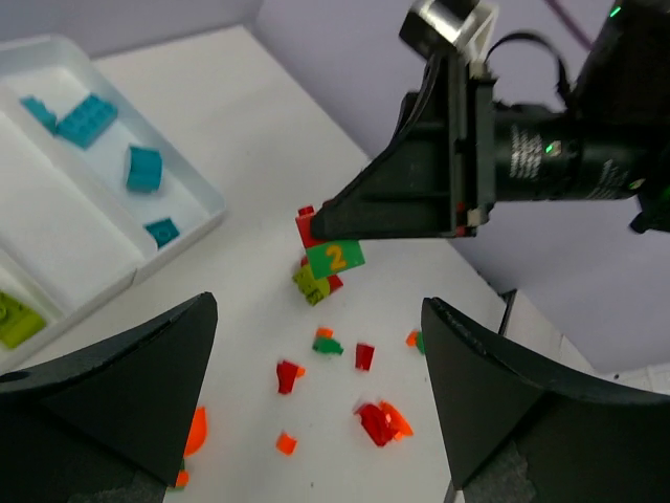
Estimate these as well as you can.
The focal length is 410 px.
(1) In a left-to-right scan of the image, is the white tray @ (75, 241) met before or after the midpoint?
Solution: before
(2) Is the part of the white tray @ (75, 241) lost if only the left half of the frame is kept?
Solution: no
